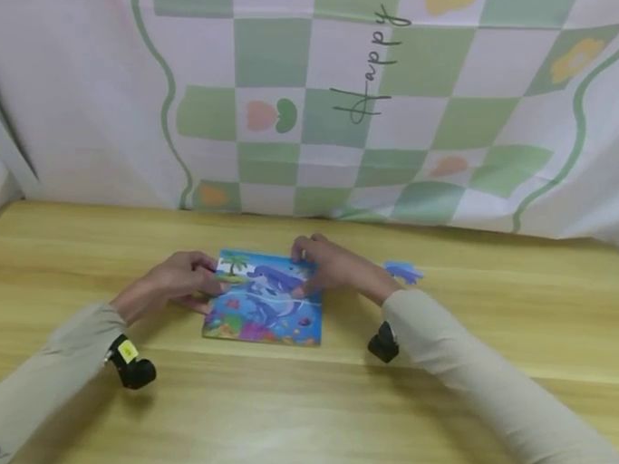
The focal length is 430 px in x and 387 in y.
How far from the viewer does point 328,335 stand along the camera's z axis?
560 millimetres

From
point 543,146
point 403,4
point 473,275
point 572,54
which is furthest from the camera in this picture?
point 473,275

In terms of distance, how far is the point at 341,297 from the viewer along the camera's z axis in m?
0.59

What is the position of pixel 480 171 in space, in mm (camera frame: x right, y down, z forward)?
(239, -95, 625)

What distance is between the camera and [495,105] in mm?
526

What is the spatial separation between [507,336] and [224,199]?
0.45 metres

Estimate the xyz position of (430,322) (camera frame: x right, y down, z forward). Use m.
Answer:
(0.116, 0.097, 0.442)

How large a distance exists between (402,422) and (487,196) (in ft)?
1.16

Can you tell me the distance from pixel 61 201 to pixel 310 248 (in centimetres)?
43.8

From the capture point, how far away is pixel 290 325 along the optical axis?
564 millimetres

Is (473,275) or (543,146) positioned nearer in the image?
(543,146)

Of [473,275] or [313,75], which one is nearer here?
[313,75]

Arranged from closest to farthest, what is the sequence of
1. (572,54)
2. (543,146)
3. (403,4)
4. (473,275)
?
(403,4) < (572,54) < (543,146) < (473,275)

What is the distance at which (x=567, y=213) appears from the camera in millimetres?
662

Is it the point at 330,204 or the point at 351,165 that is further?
the point at 330,204

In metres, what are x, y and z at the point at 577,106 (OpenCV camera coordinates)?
(0.320, -0.168, 0.539)

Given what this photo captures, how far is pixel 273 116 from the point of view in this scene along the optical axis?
1.767 feet

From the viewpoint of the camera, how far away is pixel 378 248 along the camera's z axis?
0.68 metres

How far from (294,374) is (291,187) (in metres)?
0.29

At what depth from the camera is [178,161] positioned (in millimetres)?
617

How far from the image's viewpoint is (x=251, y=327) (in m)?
0.55

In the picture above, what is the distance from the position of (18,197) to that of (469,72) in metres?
0.71

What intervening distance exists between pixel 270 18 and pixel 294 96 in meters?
0.11
